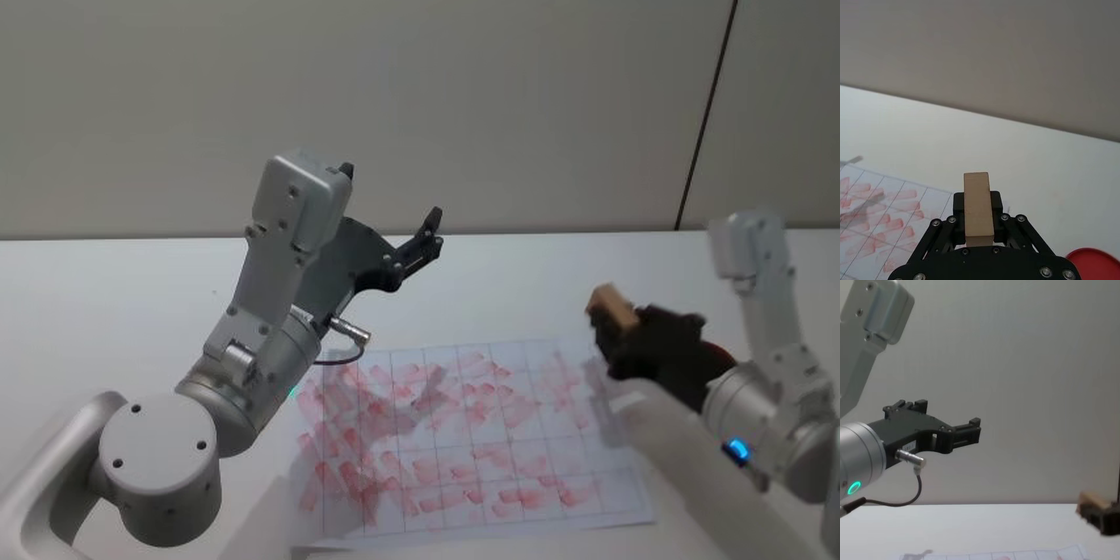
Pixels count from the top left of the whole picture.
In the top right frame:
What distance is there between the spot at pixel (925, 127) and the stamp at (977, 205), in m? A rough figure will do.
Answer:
~0.25 m
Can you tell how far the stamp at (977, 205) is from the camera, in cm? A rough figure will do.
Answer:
~15 cm
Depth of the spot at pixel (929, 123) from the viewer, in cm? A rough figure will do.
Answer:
~38 cm
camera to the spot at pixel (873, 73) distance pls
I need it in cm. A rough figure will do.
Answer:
~46 cm
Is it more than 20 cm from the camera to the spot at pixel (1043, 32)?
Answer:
yes
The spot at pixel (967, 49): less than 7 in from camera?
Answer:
no
